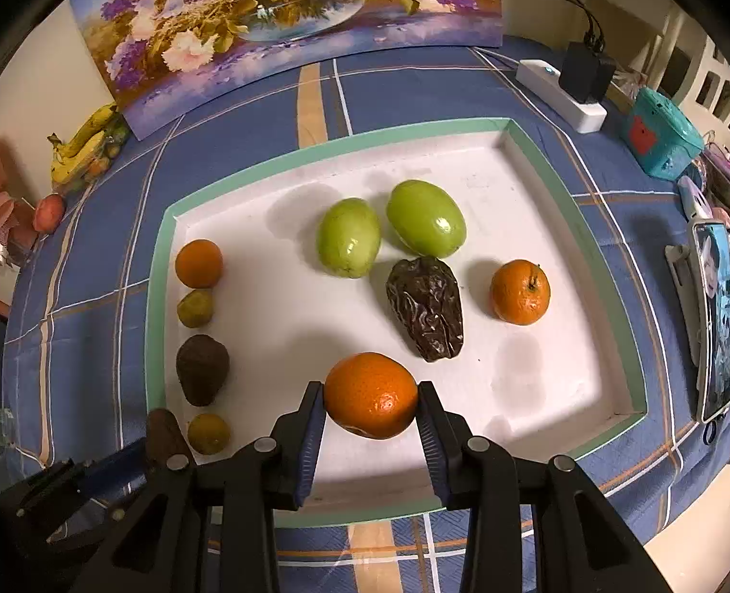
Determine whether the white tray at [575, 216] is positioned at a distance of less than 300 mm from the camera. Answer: Yes
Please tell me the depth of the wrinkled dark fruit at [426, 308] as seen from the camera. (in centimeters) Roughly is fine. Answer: I'd say 14 cm.
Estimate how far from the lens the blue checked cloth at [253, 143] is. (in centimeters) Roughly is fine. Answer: Roughly 24 cm from the viewpoint.
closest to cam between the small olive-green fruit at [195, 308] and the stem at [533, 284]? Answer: the stem
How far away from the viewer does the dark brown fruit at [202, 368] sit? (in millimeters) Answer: About 141 mm.
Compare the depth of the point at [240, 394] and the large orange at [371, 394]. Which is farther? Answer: The point at [240, 394] is the farther one.
